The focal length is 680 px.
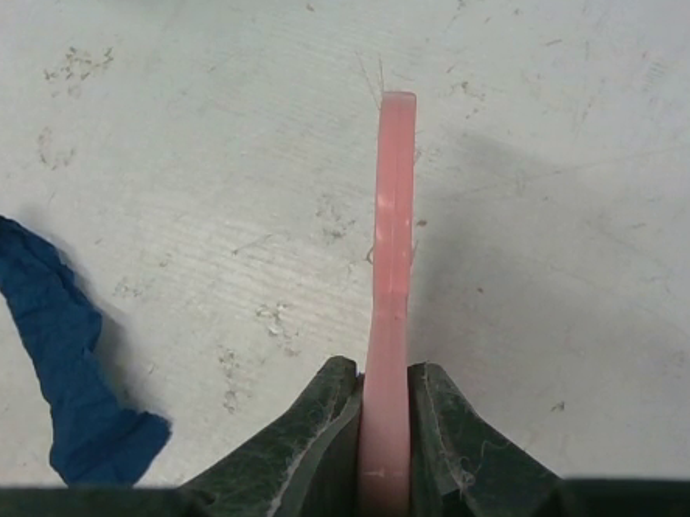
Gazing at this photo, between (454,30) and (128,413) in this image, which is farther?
(454,30)

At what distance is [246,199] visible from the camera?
340mm

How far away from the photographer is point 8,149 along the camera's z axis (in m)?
0.367

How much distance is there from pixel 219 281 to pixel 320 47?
0.132m

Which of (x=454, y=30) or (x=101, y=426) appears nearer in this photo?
(x=101, y=426)

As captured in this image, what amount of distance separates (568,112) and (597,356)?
120 millimetres

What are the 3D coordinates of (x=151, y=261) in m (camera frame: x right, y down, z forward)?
(-0.094, 0.002, 0.339)

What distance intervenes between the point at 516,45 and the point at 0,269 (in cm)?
27.9

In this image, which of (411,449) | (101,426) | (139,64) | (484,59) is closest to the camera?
(411,449)

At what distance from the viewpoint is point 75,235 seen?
1.144 ft

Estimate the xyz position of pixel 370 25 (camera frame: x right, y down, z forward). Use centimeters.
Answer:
(1.4, -12.0, 35.4)

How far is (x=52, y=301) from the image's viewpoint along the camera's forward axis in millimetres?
335

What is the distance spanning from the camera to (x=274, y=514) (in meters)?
0.067

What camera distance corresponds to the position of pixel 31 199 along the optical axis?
35.8 centimetres

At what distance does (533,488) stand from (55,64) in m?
0.372

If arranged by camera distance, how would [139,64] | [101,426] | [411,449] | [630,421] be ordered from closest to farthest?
[411,449] → [630,421] → [101,426] → [139,64]

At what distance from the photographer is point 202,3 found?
37.2 cm

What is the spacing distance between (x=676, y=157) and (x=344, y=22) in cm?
18.0

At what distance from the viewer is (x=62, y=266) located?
0.343 metres

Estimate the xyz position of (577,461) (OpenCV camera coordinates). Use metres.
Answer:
(0.102, 0.089, 0.285)

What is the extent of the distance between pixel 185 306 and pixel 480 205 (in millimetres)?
150

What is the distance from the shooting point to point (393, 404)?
12.1cm
